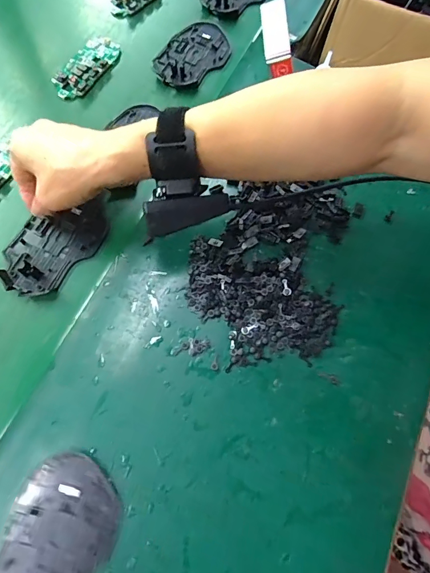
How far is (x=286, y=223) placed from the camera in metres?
0.362

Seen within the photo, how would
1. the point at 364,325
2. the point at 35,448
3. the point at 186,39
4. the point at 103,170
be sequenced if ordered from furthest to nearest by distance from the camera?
the point at 186,39
the point at 364,325
the point at 35,448
the point at 103,170

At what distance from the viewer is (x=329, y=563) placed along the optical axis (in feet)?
0.959

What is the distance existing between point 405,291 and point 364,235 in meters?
0.065

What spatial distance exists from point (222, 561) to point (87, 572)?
0.094 m

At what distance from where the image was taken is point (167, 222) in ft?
0.978

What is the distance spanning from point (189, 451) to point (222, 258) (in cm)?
16.2

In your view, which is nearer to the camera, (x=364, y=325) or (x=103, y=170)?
(x=103, y=170)

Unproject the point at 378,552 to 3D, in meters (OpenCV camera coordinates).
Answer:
(0.119, 0.193, 0.295)

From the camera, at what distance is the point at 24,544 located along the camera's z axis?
0.930 ft

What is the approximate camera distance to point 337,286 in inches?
13.97

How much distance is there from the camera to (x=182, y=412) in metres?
0.317

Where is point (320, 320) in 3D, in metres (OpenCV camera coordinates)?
(0.094, 0.029, 0.340)

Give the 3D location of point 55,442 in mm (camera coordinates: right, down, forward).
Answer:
(-124, 120, 304)

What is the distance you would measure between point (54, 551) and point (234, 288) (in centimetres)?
23.3

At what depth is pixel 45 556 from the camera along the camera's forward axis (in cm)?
28.2

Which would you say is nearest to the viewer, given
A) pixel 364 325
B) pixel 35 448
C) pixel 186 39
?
pixel 35 448

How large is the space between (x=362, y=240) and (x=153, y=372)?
0.233 metres

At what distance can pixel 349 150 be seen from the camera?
256 mm

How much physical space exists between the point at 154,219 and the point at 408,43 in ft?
1.158

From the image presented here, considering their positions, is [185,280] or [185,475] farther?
[185,280]

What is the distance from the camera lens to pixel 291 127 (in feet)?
0.812

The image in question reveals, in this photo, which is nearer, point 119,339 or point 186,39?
point 119,339
